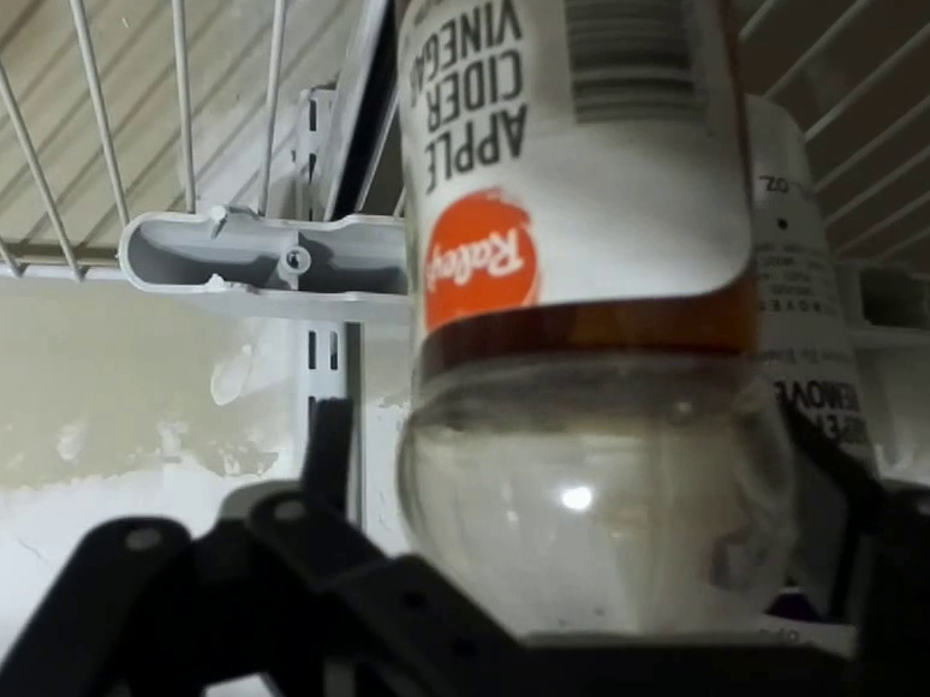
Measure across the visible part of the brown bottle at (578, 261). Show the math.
Real span ≈ 5.3 cm
Opposite edges: (412, 264), (750, 258)
Span in pixels = √((750 − 412)² + (264 − 258)²) = 338 px
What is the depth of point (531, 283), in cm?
12.9
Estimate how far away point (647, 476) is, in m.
0.12
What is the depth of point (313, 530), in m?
0.11
